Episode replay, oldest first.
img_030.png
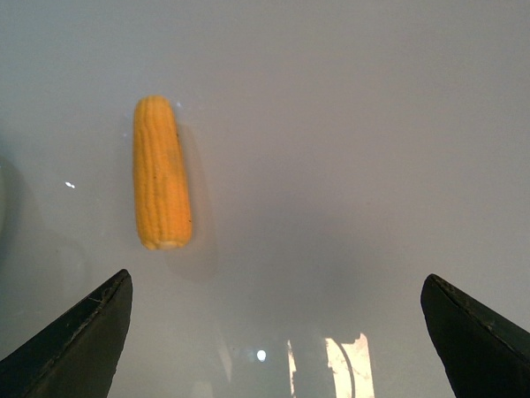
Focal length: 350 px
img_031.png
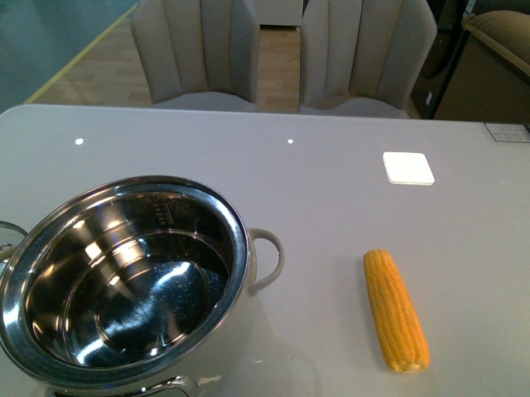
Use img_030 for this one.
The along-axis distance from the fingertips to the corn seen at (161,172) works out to 21.6 cm.
